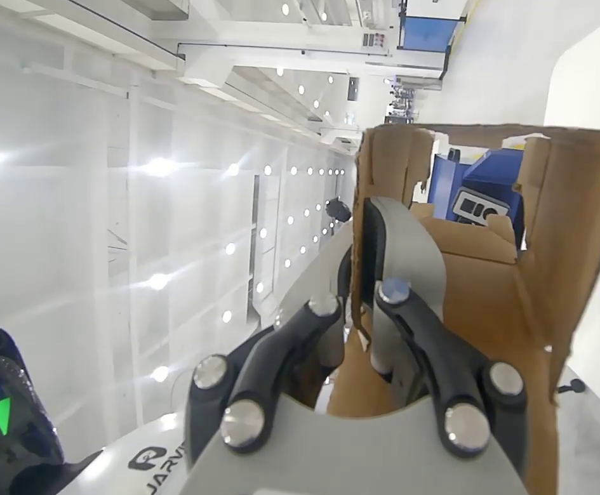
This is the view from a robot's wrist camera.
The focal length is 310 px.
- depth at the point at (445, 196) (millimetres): 1090
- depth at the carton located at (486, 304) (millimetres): 141
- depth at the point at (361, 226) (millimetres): 112
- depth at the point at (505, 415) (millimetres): 61
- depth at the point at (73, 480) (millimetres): 340
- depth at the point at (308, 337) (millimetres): 82
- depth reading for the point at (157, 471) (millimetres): 323
